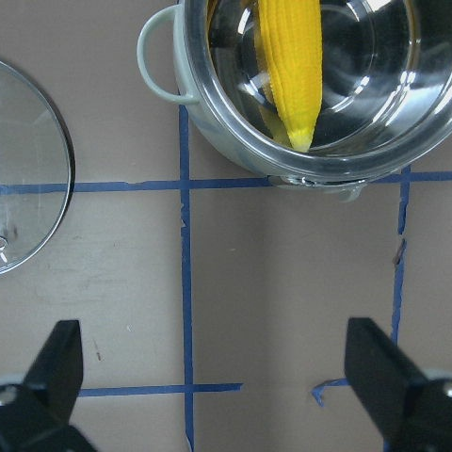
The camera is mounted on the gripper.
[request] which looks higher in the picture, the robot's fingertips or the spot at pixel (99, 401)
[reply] In the picture, the robot's fingertips appear higher than the spot at pixel (99, 401).
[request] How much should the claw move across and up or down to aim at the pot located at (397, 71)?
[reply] 17.6 cm right and 12.4 cm up should do it.
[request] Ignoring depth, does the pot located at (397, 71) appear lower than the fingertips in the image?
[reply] No.
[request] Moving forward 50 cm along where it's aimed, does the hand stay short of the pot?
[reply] no
